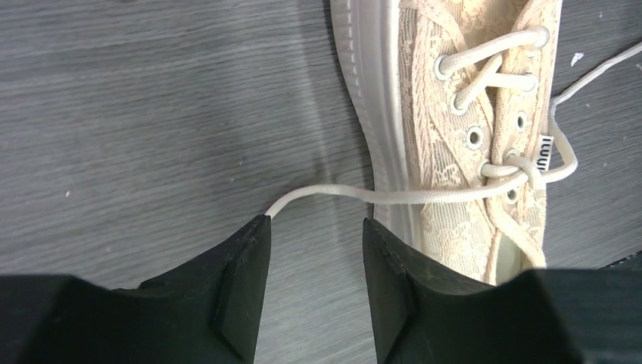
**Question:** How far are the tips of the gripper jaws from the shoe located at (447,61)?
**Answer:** 8 centimeters

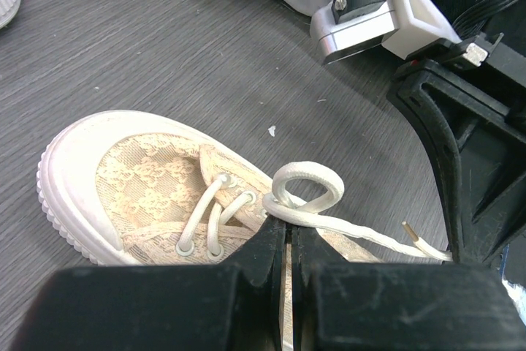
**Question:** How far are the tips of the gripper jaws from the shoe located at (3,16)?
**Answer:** 22 centimeters

